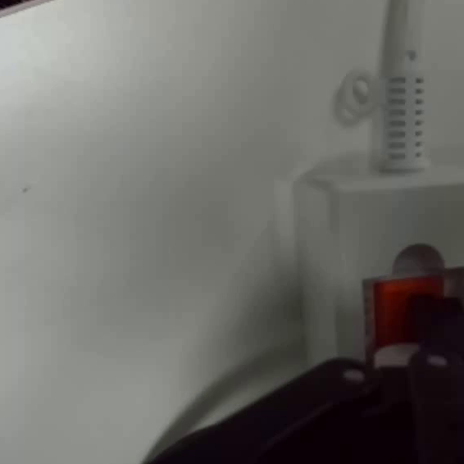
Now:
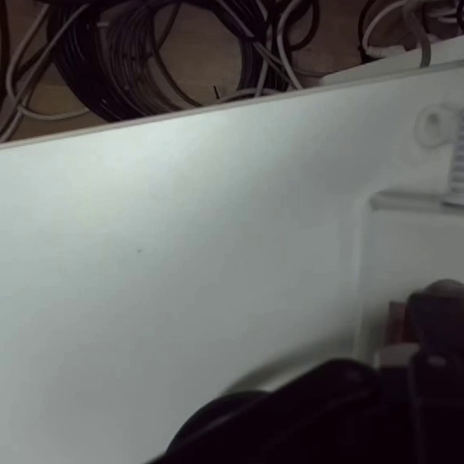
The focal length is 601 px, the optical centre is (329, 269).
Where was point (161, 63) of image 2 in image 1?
out of view
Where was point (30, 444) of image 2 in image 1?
out of view
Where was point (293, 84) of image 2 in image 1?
hidden
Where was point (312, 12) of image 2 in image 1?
hidden
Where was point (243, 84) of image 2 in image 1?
hidden
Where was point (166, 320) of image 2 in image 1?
[84, 273]
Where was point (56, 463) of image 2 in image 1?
out of view
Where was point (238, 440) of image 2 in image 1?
on the gripper
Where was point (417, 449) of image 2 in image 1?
on the gripper
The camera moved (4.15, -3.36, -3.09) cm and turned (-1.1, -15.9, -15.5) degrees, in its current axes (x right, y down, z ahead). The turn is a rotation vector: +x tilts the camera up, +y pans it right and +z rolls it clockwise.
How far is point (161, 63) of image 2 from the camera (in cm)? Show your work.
Match in image 1: out of view, so can't triangulate
Depth ~ 90.9 cm
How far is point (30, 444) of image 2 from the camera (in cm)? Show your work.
Match in image 1: out of view, so can't triangulate
Depth ~ 23.7 cm
